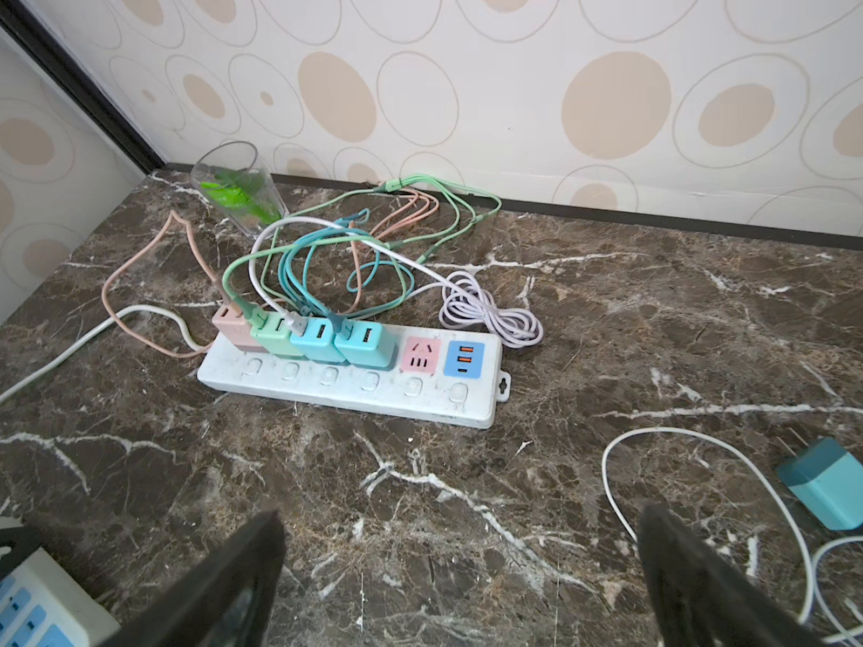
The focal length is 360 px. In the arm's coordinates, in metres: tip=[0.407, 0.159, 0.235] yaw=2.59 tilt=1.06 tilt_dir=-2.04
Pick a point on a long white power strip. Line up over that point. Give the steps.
Long white power strip: pixel (445, 380)
Spot straight below the gripper: (501, 565)
Offset right in the picture ≈ -0.041 m
Offset up in the picture ≈ 0.128 m
Picture right, in the arm's axes = (cos(yaw), sin(yaw)) = (cos(2.59), sin(2.59)) = (-0.852, 0.524)
Picture up, in the arm's axes = (-sin(yaw), cos(yaw)) = (-0.524, -0.852)
Move = offset right × picture right + offset up × picture up = -0.041 × (-0.852, 0.524) + 0.128 × (-0.524, -0.852) = (-0.032, -0.131) m
Goal = tip + move = (0.407, 0.159) + (-0.032, -0.131) = (0.375, 0.028) m
Distance to move = √((-0.032)² + (-0.131)²) = 0.135 m
Lined up before moving (within 0.02 m)? 0.135 ≥ 0.02, so no
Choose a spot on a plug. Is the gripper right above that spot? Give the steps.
Plug: pixel (826, 477)
Spot straight below the gripper: (501, 565)
Offset right in the picture ≈ 0.230 m
Offset up in the picture ≈ 0.049 m
Picture right, in the arm's axes = (cos(yaw), sin(yaw)) = (cos(2.59), sin(2.59)) = (-0.852, 0.524)
Picture up, in the arm's axes = (-sin(yaw), cos(yaw)) = (-0.524, -0.852)
Move = offset right × picture right + offset up × picture up = 0.230 × (-0.852, 0.524) + 0.049 × (-0.524, -0.852) = (-0.222, 0.079) m
Goal = tip + move = (0.407, 0.159) + (-0.222, 0.079) = (0.185, 0.238) m
Distance to move = √((-0.222)² + 0.079²) = 0.236 m
Lined up (within 0.02 m)? 0.236 ≥ 0.02, so no
